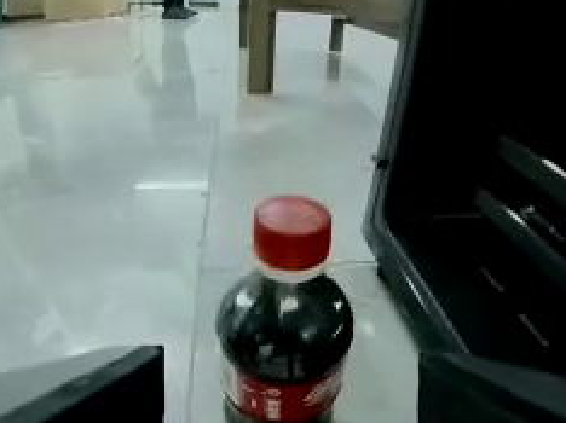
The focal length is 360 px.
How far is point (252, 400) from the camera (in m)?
0.15
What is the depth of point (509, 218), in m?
0.22
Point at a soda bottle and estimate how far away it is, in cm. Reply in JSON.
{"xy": [286, 337], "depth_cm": 13.5}
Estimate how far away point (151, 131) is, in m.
0.62
